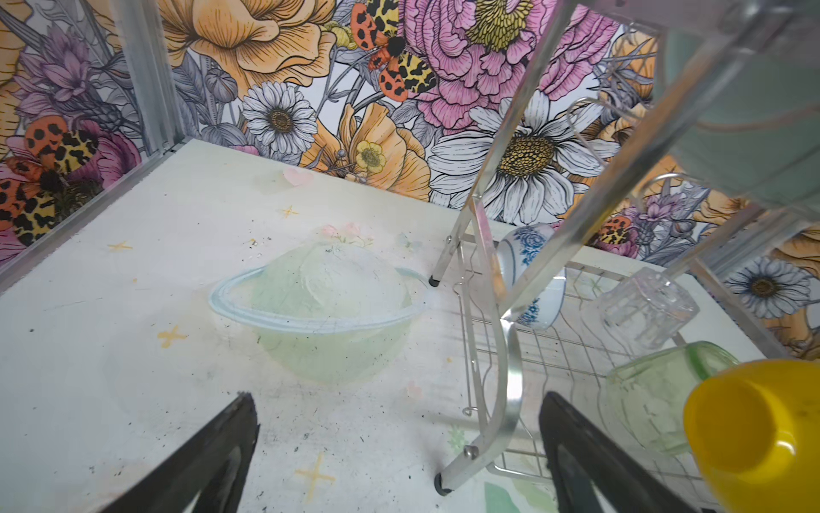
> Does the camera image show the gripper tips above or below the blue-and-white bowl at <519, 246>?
below
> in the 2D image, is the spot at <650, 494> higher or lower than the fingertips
lower
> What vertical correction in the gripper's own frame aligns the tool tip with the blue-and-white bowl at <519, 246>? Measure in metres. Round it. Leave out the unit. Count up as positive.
-0.05
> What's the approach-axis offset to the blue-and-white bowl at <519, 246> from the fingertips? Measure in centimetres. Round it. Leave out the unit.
22
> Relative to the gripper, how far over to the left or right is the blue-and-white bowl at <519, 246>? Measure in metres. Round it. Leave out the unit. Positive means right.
0.13
